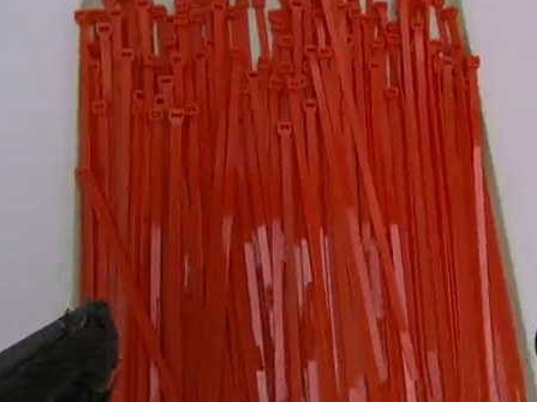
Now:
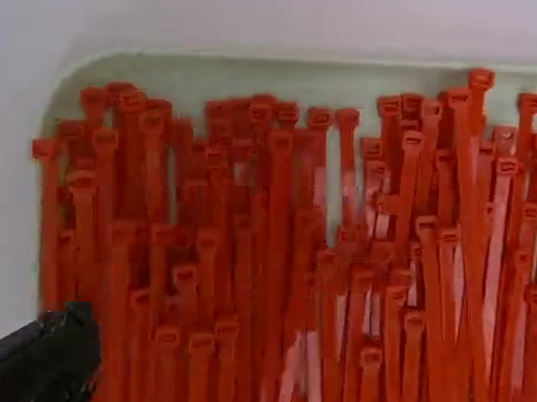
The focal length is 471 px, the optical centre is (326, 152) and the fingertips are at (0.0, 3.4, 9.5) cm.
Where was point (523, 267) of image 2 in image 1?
[375, 71]
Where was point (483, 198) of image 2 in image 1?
[343, 33]
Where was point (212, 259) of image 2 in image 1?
[181, 70]
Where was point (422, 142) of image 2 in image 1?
[302, 4]
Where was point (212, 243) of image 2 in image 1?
[180, 61]
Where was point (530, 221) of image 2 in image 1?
[379, 50]
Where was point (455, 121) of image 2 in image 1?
out of view
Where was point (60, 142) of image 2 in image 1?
[90, 17]
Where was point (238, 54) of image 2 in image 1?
out of view
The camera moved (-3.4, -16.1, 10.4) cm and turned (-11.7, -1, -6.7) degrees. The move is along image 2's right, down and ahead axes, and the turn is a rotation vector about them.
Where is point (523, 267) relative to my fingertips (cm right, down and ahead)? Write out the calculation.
Same point in image 1: (375, 71)
Lens distortion: small
Corrected for the turn = (375, 71) rotated by (11.7, 1, 6.7) degrees = (402, -26)
Shift in y = -26 - 267 = -293 px
Pixels from centre = -26 - 152 = -178 px
Depth = (focal length · move down - pixels from centre · move ahead) / shift = (471 · (-16.1) - (-178) · 10.4) / (-293) = (-7583.1 - (-1851.2)) / (-293) = -5731.9 / (-293) = 19.6 cm
Right of the camera = (x - centre x) · depth / focal length = (523 - 326) · 19.6 / 471 = 8.2 cm
Down from the camera = (y - centre y) · depth / focal length = (267 - 152) · 19.6 / 471 = 4.8 cm
Offset = (right, down, depth) - fingertips = (8.2, 4.8, 19.6) - (0.0, 3.4, 9.5) = (8.2, 1.4, 10.1) cm
Would closing now pinch that exact spot? no
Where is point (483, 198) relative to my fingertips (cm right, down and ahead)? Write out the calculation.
Same point in image 1: (343, 33)
Lens distortion: small
Corrected for the turn = (343, 33) rotated by (11.7, 1, 6.7) degrees = (374, -73)
Shift in y = -73 - 198 = -271 px
Pixels from centre = -73 - 152 = -225 px
Depth = (focal length · move down - pixels from centre · move ahead) / shift = (471 · (-16.1) - (-225) · 10.4) / (-271) = (-7583.1 - (-2340)) / (-271) = -5243.1 / (-271) = 19.3 cm
Right of the camera = (x - centre x) · depth / focal length = (483 - 326) · 19.3 / 471 = 6.4 cm
Down from the camera = (y - centre y) · depth / focal length = (198 - 152) · 19.3 / 471 = 1.9 cm
Offset = (right, down, depth) - fingertips = (6.4, 1.9, 19.3) - (0.0, 3.4, 9.5) = (6.4, -1.5, 9.8) cm
Would closing now pinch that exact spot? no
